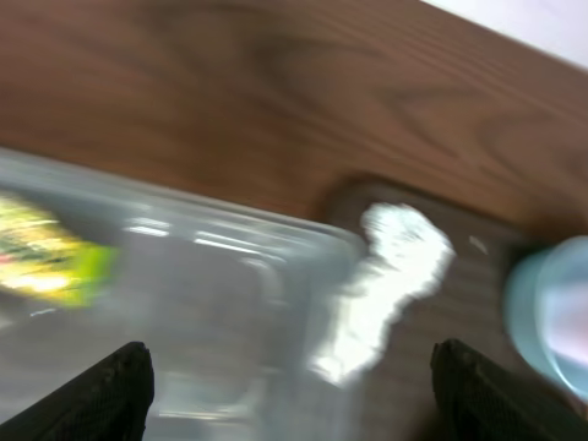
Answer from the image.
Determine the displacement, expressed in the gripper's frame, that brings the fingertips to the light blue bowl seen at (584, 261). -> 23.7 centimeters right; 9.6 centimeters down; 20.0 centimeters forward.
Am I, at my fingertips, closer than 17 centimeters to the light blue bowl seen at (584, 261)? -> No.
